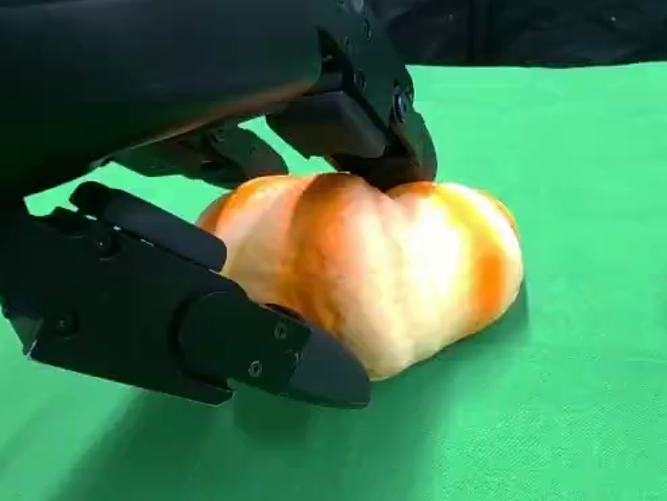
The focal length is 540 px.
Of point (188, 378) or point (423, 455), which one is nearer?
point (188, 378)

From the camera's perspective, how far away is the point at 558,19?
2.149 feet

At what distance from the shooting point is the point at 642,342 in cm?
15.6

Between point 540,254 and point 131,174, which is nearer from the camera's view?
point 540,254

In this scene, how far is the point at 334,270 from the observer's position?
12.7 centimetres

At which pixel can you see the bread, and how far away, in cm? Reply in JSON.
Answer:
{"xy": [392, 264], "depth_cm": 13.3}

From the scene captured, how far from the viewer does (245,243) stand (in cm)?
13.5

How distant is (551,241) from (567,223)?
0.68 inches

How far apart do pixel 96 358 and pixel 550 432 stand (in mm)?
107

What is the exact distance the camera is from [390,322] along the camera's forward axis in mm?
132

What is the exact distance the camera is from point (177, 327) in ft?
0.298

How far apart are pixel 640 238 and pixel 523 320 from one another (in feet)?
0.233

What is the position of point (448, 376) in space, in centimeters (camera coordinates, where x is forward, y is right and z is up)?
(15.3, 3.3, -3.6)

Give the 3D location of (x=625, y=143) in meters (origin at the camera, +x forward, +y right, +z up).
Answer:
(0.278, 0.154, 0.057)

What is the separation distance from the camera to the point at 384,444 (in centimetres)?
13.5

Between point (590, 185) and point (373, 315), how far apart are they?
164 mm

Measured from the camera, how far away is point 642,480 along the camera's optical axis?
119 millimetres

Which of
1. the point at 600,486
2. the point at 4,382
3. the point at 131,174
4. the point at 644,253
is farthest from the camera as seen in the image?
the point at 131,174
